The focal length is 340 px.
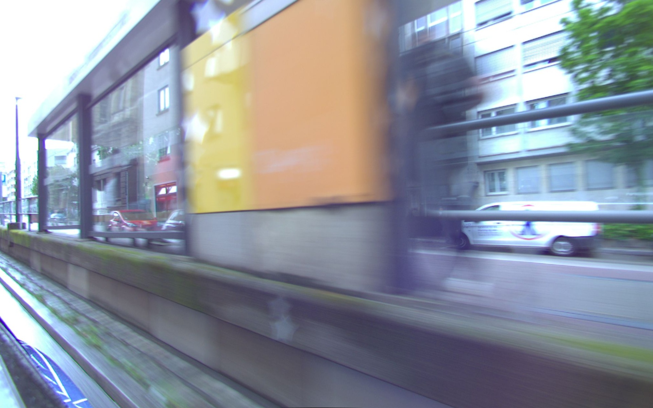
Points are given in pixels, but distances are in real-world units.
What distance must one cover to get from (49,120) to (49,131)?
603 mm

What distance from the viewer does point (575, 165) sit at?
4.29 ft

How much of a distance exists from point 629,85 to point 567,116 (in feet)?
0.67

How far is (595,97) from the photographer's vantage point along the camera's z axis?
1.31m

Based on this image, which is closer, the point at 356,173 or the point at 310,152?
the point at 356,173

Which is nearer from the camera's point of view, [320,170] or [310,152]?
[310,152]

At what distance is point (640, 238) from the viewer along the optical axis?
38.8 ft

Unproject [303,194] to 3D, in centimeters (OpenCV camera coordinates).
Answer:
(-10, -5, 199)

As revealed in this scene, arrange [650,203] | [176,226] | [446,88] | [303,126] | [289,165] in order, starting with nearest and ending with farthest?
[650,203] → [446,88] → [289,165] → [303,126] → [176,226]

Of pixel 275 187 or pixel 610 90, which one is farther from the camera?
pixel 275 187

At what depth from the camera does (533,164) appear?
1.39m

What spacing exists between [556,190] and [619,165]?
214 mm

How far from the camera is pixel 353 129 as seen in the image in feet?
6.32

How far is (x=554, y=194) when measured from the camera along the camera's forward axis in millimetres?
1398

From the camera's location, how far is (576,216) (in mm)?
1354

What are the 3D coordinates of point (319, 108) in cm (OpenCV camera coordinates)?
(-1, -53, 197)

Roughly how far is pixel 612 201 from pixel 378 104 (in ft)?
3.72

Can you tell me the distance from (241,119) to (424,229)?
1601 millimetres

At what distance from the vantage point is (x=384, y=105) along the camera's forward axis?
1.79 metres

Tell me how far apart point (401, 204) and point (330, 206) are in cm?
42

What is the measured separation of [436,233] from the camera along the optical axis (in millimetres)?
2222

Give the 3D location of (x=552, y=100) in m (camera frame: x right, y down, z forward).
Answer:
(0.95, -0.41, 1.40)

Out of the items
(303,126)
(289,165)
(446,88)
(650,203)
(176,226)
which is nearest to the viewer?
(650,203)
